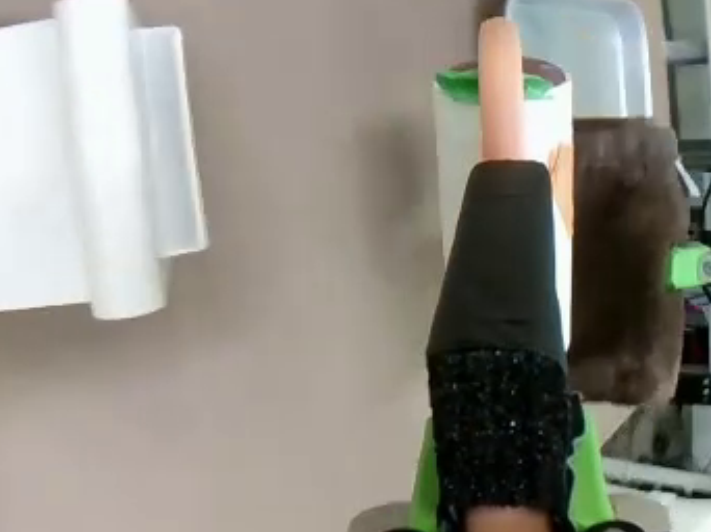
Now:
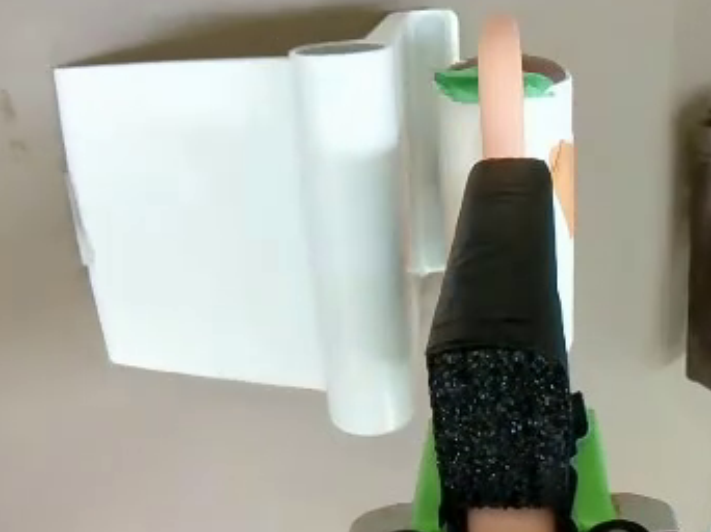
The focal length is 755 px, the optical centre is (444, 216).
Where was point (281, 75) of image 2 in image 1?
[47, 35]
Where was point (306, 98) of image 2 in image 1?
[69, 41]
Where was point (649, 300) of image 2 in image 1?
[385, 298]
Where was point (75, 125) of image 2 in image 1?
out of view
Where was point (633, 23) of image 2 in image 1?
[329, 52]
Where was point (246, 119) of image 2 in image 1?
[21, 72]
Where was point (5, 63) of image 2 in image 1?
out of view
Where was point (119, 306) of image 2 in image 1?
out of view
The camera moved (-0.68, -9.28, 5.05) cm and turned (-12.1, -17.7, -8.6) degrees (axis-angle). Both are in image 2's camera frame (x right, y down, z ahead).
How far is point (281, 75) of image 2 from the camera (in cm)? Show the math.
In image 1: (47, 35)
Lens distortion: too large to triangulate
Estimated depth ≈ 19.4 cm
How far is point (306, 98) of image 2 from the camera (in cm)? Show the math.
In image 1: (69, 41)
Lens distortion: too large to triangulate
Estimated depth ≈ 17.8 cm
